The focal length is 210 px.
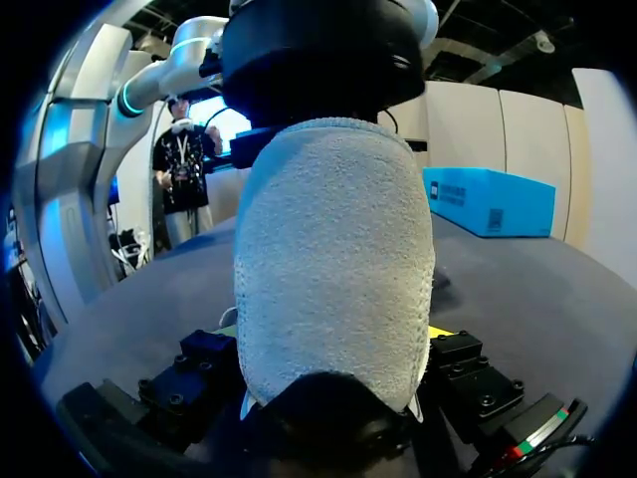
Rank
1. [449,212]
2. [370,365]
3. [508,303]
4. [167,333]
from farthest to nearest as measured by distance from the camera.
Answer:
[449,212] → [508,303] → [167,333] → [370,365]

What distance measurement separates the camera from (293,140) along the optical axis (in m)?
0.064

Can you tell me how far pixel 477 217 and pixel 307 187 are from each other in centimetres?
43.5

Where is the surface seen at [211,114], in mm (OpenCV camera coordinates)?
(-1213, -1317, 1542)

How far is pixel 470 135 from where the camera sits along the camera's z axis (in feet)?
4.652

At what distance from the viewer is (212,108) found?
151.8 cm

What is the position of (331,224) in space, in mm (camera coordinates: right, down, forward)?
(0, -6, 60)

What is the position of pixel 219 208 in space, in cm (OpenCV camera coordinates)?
(-117.8, -38.1, 194.2)

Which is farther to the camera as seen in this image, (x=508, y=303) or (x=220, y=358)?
(x=508, y=303)

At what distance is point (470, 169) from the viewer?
0.367 meters

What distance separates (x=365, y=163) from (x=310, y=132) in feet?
0.072

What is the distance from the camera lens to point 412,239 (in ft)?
0.207

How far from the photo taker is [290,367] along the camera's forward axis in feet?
0.183

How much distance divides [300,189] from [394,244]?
1.31 inches

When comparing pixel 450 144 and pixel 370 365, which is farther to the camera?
pixel 450 144

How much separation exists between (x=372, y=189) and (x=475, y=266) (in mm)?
261

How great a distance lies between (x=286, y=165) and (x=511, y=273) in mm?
304

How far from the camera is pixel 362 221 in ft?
0.199

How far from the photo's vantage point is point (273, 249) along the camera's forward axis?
62 mm

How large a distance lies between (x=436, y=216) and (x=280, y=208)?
57.7 centimetres

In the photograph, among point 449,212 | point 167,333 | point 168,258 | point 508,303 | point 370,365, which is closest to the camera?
point 370,365

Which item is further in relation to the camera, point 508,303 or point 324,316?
point 508,303

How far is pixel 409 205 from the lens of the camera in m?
0.064
